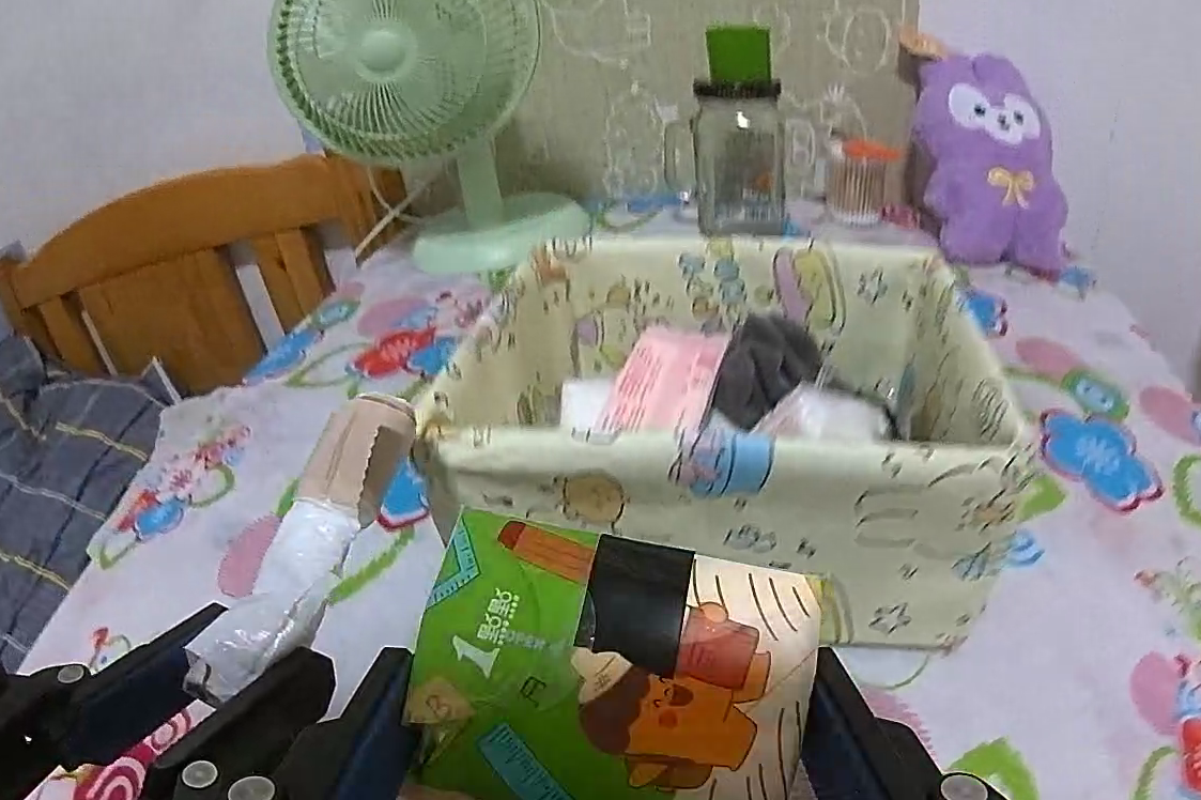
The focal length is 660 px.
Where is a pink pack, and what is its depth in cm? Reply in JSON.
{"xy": [666, 380], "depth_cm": 26.9}
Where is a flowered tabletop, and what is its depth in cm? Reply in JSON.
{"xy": [1148, 615], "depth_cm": 21.8}
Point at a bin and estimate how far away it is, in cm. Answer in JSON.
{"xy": [934, 508], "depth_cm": 17.9}
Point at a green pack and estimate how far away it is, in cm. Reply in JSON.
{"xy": [613, 668], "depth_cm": 10.5}
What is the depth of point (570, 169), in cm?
64.9
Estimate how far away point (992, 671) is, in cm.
21.8
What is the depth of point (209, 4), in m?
0.527
